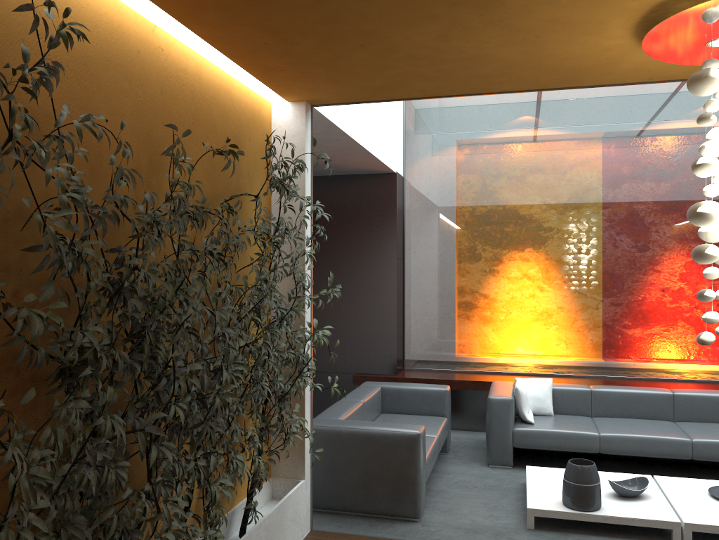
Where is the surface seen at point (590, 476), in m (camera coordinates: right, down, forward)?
(1.62, 1.45, 4.37)

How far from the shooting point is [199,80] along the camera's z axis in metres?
3.36

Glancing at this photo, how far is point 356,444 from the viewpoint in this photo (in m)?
4.64

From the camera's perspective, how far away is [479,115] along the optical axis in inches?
299

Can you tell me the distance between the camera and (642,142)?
714cm

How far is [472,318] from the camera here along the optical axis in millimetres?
7612

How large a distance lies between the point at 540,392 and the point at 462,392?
1141mm

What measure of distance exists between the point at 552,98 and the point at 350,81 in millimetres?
4338

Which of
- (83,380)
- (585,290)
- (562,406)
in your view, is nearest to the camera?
(83,380)

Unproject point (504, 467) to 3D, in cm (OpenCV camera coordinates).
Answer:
(135, 184, 580)

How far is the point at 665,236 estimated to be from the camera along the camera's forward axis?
7071 mm

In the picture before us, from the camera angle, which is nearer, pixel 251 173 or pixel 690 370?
pixel 251 173

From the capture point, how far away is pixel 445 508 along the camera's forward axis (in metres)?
4.81

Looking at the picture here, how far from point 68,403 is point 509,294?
6.32 metres

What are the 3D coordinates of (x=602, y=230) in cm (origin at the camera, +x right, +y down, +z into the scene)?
(283, -45, 724)

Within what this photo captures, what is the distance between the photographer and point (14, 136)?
6.09 ft

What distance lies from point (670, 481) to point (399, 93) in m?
3.72

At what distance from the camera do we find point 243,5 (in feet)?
9.01

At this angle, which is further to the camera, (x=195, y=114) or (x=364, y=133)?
(x=364, y=133)

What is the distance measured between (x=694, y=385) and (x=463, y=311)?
2.62 metres

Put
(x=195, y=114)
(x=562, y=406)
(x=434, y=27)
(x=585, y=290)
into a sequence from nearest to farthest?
(x=434, y=27), (x=195, y=114), (x=562, y=406), (x=585, y=290)

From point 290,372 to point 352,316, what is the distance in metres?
3.65
